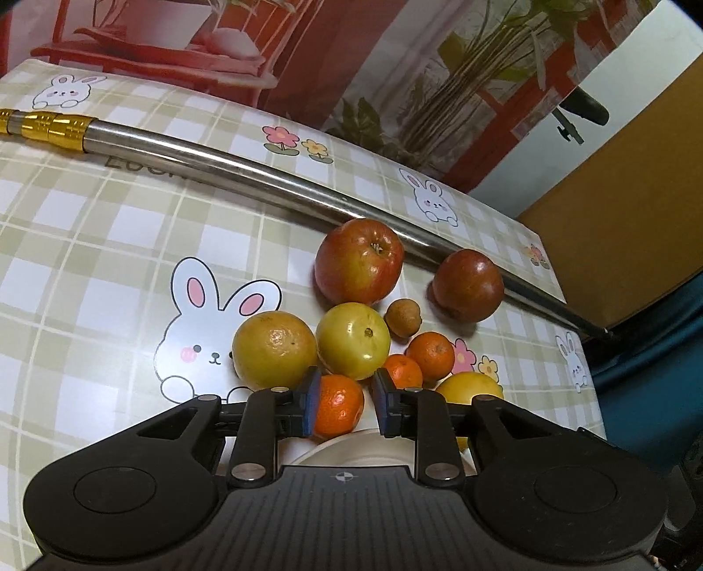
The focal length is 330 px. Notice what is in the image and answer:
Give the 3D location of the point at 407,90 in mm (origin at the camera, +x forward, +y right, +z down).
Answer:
(478, 106, -353)

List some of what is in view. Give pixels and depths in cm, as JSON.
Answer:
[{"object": "yellow-green apple", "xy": [352, 340], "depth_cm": 18.3}, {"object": "white bowl", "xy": [351, 447], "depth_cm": 16.5}, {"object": "brown nut-like ball", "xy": [402, 316], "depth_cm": 23.7}, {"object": "tabletop", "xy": [88, 245], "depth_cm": 15.9}, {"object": "long metal pole", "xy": [246, 175], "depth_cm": 22.5}]

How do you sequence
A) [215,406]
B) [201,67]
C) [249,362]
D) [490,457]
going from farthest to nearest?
1. [201,67]
2. [249,362]
3. [215,406]
4. [490,457]

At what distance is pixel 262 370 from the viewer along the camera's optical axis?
15.6 cm

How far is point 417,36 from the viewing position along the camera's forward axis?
0.384m

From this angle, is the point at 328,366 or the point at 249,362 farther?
the point at 328,366

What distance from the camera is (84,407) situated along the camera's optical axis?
0.122 meters

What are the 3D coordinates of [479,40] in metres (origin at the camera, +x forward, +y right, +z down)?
(0.384, 0.221, -0.421)

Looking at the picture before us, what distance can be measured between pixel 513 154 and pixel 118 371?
41.52 inches

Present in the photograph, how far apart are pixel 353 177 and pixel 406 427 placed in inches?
11.13

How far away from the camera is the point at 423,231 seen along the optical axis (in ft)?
0.951

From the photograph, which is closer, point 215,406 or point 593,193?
point 215,406

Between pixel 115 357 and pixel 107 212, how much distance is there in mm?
102

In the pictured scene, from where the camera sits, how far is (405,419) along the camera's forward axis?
0.102m

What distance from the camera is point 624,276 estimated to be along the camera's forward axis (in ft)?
1.483

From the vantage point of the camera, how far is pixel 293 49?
393 mm

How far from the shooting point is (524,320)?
1.196 ft

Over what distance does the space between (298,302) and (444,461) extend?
0.170 m
